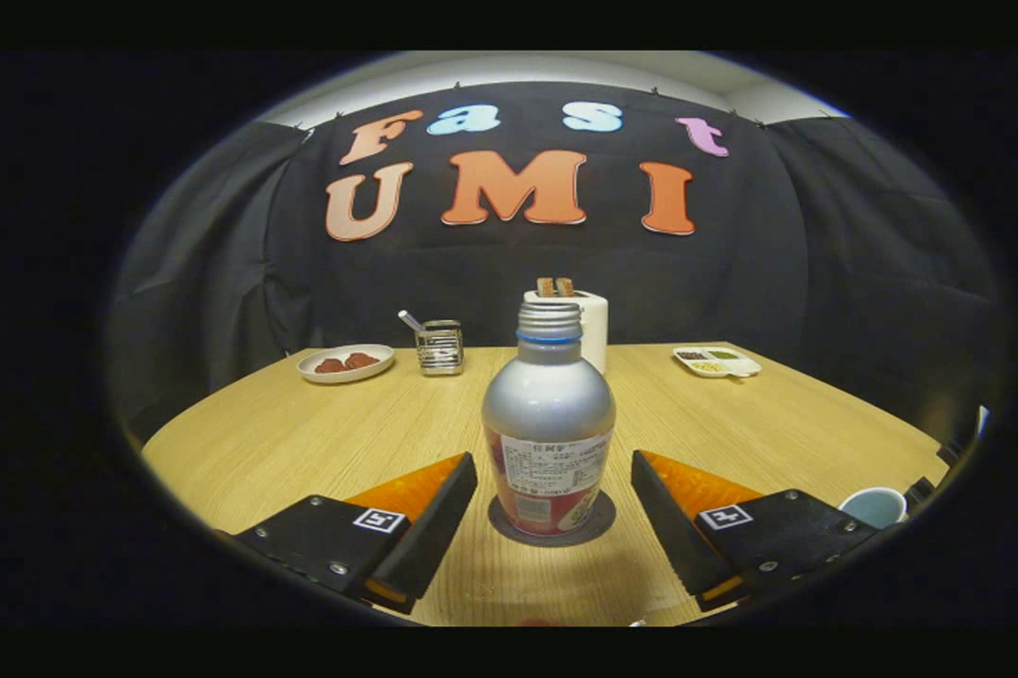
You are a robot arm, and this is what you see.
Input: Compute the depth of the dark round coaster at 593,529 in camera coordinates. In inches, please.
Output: About 7.6 in from the camera.
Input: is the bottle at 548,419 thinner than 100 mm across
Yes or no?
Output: Yes
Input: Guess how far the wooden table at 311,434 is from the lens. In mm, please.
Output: That's 294 mm.
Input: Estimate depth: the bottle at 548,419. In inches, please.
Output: That's 5.5 in.
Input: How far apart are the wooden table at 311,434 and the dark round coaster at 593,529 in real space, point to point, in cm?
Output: The distance is about 34.6 cm.
